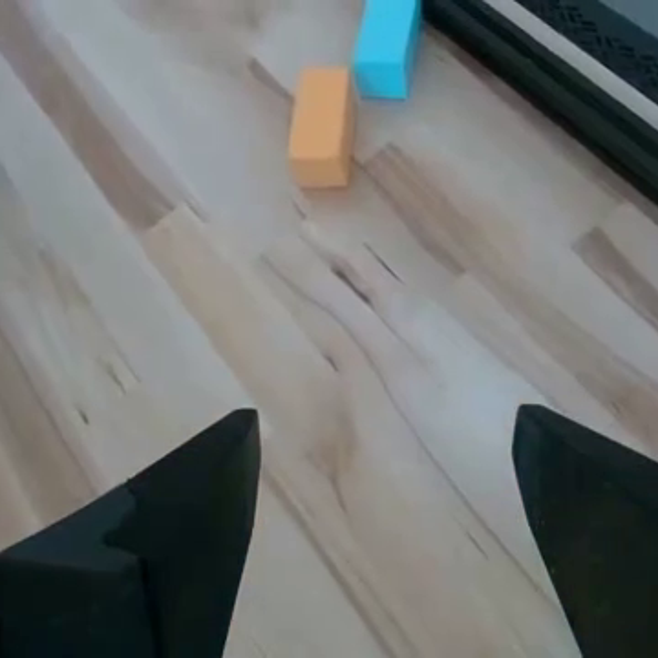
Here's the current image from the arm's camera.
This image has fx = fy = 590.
How far apart are the jaw tips and the orange block at (322,106)? Give it in millimeters.
Answer:
263 millimetres
